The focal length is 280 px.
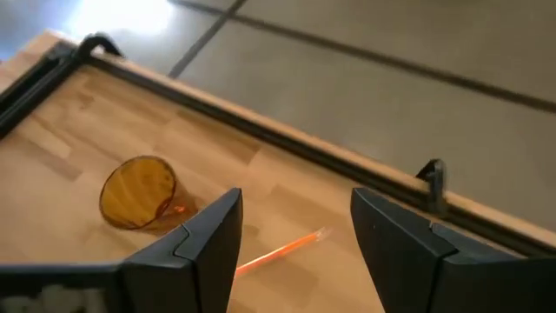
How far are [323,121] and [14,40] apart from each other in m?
2.34

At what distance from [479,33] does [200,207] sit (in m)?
1.94

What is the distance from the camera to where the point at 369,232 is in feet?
0.31

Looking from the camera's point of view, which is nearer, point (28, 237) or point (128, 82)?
point (28, 237)

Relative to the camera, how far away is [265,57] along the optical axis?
67.62 inches

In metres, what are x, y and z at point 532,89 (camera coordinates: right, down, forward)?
(1.295, -0.327, 1.414)

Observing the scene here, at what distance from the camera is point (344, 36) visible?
1734mm

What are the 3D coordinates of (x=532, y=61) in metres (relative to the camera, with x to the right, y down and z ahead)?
(1.365, -0.499, 1.497)

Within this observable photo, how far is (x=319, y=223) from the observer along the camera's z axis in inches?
15.29

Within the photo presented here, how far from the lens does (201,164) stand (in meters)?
0.45

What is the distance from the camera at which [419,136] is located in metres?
1.37

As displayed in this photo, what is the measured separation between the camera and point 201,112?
19.57 inches

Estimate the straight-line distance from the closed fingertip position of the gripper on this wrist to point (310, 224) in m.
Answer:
0.29

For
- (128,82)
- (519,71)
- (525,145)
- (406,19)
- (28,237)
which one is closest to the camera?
(28,237)

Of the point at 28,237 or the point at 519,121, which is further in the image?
the point at 519,121

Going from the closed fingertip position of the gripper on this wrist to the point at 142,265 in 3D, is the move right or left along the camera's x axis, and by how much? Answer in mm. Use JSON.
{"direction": "left", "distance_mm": 29}

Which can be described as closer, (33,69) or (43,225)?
(43,225)

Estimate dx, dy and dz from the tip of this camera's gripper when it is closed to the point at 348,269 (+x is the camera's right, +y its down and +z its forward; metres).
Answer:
(0.081, 0.126, 0.248)

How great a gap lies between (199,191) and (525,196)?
1392mm

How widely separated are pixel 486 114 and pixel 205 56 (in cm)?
158.5

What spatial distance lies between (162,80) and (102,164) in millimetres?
185

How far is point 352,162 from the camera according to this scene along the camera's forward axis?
412 millimetres

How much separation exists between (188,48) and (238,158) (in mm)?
1629

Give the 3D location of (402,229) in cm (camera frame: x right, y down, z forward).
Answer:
(3.4, 2.0, 7.5)

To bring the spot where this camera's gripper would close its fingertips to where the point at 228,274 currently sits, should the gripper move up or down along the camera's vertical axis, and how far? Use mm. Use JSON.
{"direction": "down", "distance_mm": 17}

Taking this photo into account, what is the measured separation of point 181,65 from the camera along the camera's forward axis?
5.766 feet

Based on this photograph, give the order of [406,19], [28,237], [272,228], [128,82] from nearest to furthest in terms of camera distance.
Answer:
1. [272,228]
2. [28,237]
3. [128,82]
4. [406,19]
